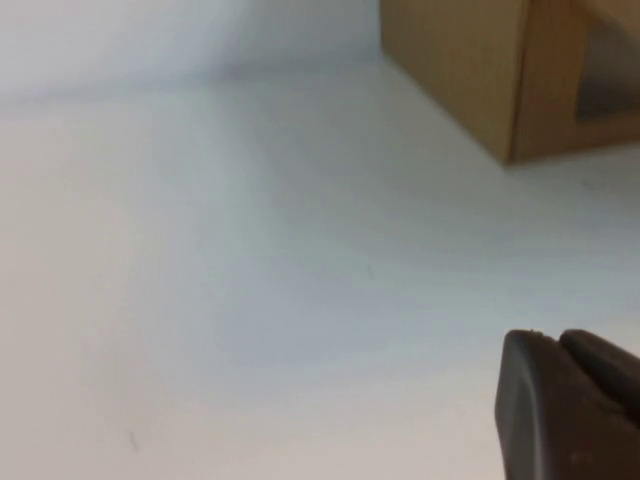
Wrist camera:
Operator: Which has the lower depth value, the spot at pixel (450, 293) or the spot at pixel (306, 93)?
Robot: spot at pixel (450, 293)
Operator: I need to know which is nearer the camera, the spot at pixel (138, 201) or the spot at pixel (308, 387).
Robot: spot at pixel (308, 387)
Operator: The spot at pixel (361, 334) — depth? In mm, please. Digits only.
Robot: 287
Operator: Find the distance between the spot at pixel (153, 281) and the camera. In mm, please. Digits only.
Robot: 331
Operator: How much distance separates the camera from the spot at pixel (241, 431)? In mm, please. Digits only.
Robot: 251
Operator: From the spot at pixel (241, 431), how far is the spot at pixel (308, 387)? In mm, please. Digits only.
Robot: 34
